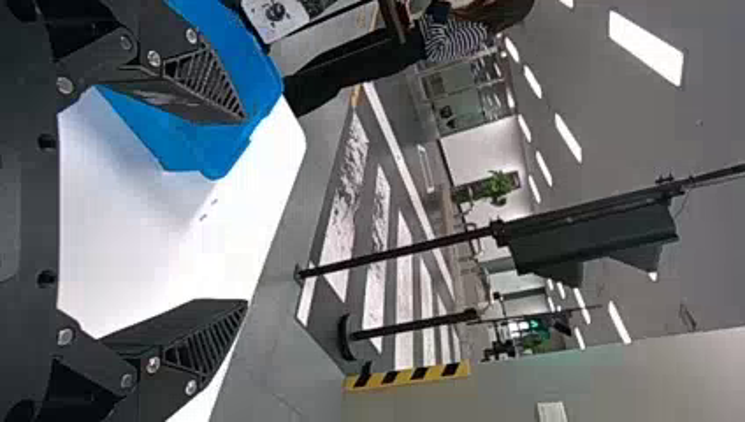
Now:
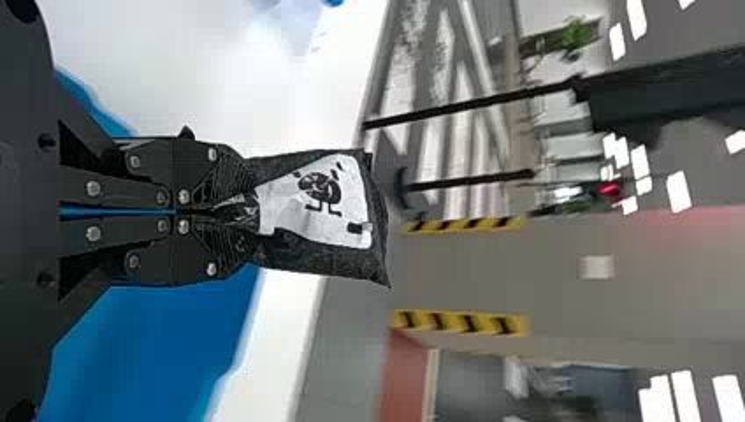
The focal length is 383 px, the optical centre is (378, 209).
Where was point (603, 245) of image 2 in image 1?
[554, 387]
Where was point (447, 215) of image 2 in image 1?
[395, 364]
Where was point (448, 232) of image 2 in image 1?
[395, 386]
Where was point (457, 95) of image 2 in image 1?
[400, 240]
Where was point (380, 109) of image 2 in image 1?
[320, 257]
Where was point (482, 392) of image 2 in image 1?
out of view
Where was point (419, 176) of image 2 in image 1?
[364, 323]
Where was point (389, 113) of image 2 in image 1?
[328, 260]
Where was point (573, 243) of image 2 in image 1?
[524, 388]
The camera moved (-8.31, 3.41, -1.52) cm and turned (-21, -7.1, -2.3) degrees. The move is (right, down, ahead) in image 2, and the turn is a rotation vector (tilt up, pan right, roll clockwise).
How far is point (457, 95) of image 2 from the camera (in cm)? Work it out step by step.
In image 1: (400, 240)
Lens distortion: small
Without the rotation = (400, 240) rotated by (21, 7.1, 2.3) degrees = (452, 98)
Parallax in x = 452 − 457 = -5 px, too small to triangulate
Depth ≈ 434.0 cm
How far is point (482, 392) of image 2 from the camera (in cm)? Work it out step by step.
In image 1: out of view, so can't triangulate
Depth ≈ 419.7 cm
